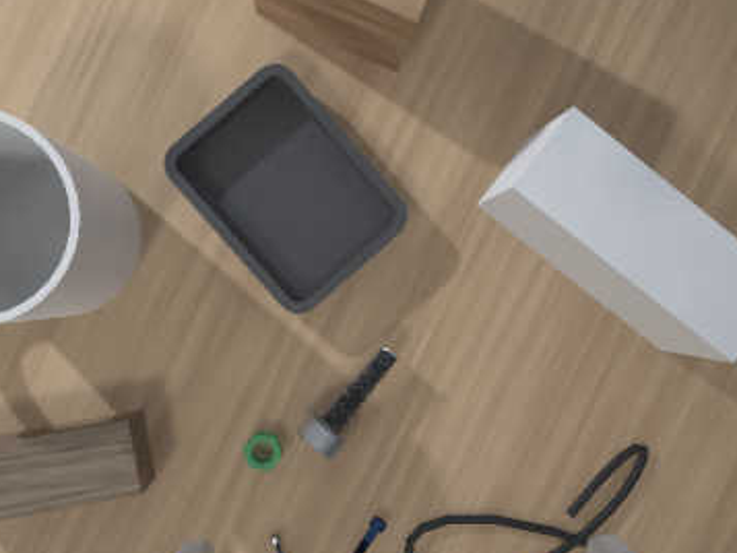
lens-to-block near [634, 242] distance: 27 centimetres
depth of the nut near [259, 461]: 31 centimetres
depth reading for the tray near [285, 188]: 32 centimetres
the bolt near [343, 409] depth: 30 centimetres
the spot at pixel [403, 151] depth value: 33 centimetres
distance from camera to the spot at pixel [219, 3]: 32 centimetres
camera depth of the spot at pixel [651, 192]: 28 centimetres
